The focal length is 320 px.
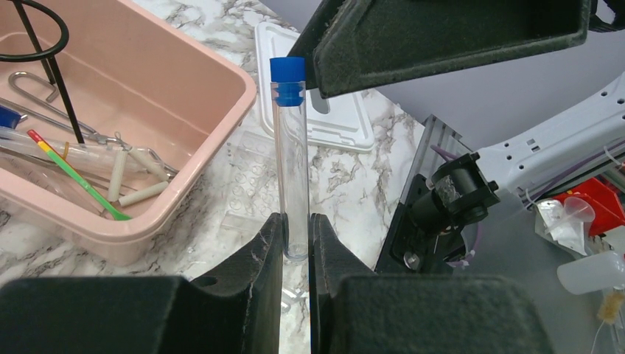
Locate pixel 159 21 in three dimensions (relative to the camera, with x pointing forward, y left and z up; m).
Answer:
(0.323, 0.159, 0.162)

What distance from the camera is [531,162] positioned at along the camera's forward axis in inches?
15.56

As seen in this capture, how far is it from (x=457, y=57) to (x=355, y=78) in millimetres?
34

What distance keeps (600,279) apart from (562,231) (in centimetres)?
13.0

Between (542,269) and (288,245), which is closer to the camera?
(288,245)

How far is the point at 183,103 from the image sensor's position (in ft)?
1.236

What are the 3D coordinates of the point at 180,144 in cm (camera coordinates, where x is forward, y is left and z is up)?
(41.8, 17.7, 4.8)

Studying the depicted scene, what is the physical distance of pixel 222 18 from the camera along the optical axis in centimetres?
60.6

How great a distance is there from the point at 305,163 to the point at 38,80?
429 millimetres

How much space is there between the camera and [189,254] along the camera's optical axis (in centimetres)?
35.5

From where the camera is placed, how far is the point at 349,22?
0.300 feet

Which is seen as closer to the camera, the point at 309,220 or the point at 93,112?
the point at 309,220

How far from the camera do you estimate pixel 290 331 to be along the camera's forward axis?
1.177ft

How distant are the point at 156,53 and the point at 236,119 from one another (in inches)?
5.45

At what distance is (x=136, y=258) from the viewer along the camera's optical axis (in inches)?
12.87

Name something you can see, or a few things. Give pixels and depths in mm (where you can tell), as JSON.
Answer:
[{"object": "ring stand", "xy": [55, 70]}, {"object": "blue-capped tube", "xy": [292, 162], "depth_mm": 122}]

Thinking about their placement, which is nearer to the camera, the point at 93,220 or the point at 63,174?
the point at 93,220

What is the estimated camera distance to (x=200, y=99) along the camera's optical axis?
0.366m
